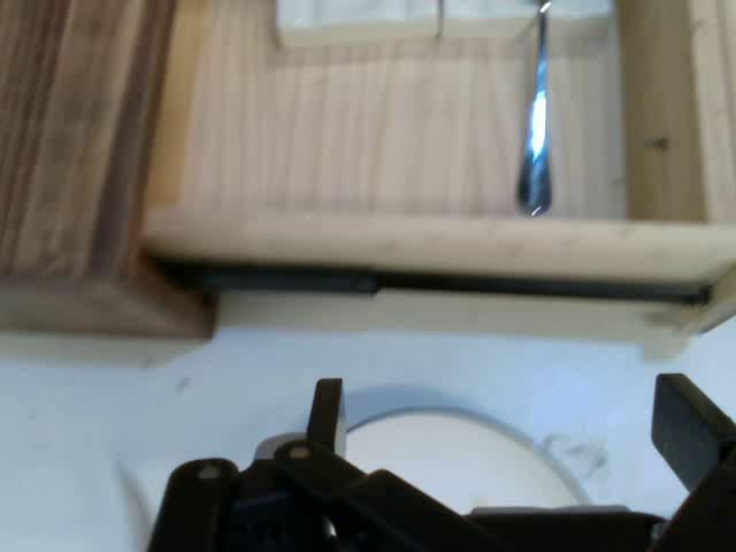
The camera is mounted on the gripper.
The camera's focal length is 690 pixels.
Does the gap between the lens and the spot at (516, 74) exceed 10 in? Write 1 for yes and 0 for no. 1
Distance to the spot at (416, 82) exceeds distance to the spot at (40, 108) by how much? 4.6 in
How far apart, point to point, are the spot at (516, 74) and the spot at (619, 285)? 6.5 in
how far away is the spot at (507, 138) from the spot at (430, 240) 5.6 in
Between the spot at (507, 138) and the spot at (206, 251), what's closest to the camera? the spot at (206, 251)
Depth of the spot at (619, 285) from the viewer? 14.1 in
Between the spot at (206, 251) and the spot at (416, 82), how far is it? 7.4 in
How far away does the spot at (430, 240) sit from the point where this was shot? 12.9 in
